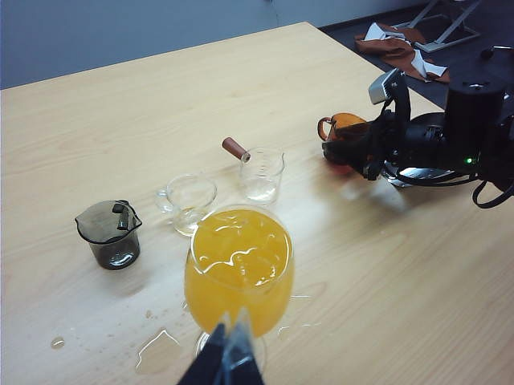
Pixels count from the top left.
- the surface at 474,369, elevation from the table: 0 mm
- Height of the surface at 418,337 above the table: 0 mm
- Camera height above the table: 391 mm
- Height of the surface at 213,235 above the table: 203 mm
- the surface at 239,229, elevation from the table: 203 mm
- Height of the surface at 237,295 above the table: 196 mm
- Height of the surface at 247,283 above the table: 201 mm
